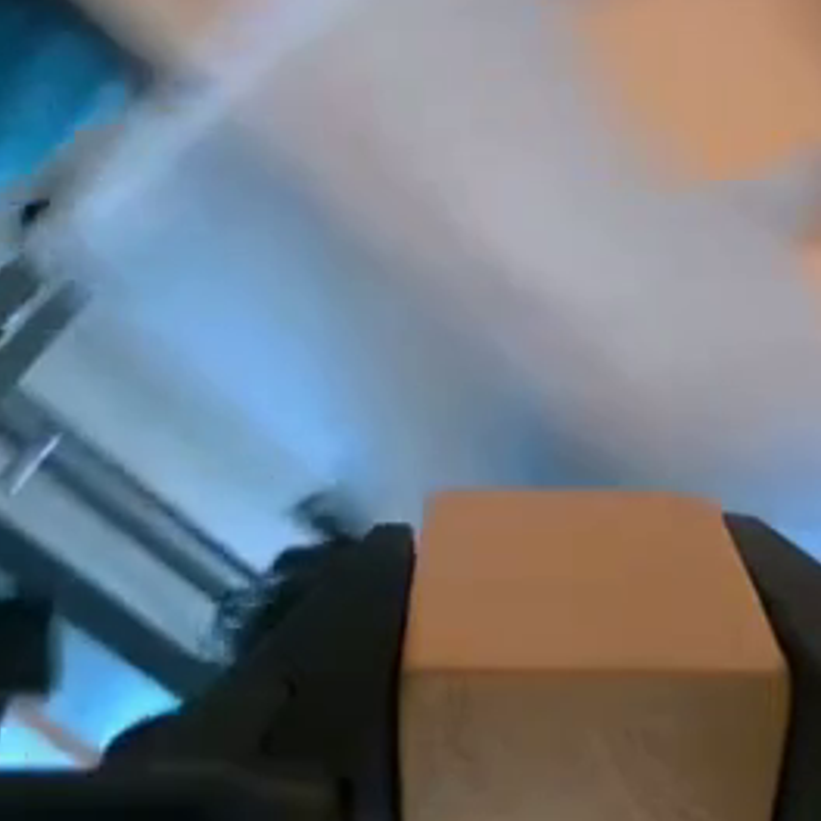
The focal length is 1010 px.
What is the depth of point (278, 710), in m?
0.065
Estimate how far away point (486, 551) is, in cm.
8.8
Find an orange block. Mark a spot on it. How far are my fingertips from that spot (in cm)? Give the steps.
Where the fingertips would meet: at (530, 571), depth: about 10.9 cm
Orange block: at (589, 713), depth: about 7.2 cm
Forward = object depth - fingertip depth = 7.2 - 10.9 = -3.7 cm
Right of the fingertips: about 0.1 cm
Down from the fingertips: about 0.4 cm
Distance = sqrt(forward^2 + right^2 + down^2) = sqrt((-3.7)^2 + 0.1^2 + 0.4^2) = 3.7 cm
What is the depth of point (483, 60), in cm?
17.9
